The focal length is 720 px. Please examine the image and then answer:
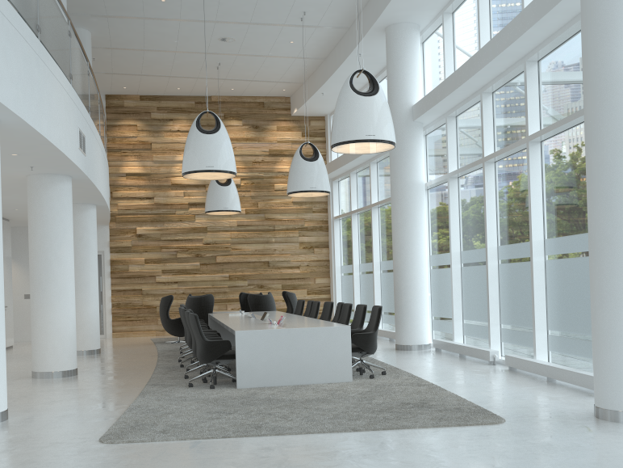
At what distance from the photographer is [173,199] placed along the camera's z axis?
2011 cm

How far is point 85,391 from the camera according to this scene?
9200 millimetres

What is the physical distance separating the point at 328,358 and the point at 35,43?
5.08 m

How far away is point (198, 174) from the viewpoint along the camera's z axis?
11394mm

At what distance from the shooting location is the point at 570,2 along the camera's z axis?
26.3ft

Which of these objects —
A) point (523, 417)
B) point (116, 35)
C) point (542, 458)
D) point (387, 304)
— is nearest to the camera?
point (542, 458)

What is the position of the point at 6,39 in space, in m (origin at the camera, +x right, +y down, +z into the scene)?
(-2.97, -1.89, 7.15)

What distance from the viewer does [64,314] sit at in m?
10.9

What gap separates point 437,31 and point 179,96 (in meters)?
8.97

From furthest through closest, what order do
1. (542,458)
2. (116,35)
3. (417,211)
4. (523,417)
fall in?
(116,35)
(417,211)
(523,417)
(542,458)

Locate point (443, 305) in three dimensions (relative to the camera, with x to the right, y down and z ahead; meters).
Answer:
(2.52, 1.38, 13.61)

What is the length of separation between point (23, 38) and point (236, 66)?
10441mm

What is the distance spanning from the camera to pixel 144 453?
5.59 meters

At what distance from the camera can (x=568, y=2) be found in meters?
7.98

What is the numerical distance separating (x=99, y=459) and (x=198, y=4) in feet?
34.5

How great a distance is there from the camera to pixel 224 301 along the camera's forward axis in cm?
2011

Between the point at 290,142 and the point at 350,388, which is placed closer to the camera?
the point at 350,388

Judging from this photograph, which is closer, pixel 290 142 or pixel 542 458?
pixel 542 458

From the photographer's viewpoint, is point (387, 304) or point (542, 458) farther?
point (387, 304)

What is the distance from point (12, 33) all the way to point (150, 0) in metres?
6.82

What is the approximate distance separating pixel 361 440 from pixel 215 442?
122 centimetres

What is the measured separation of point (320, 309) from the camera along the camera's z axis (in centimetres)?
2052

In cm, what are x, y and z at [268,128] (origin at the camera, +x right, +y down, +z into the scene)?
(-123, -299, 2072)
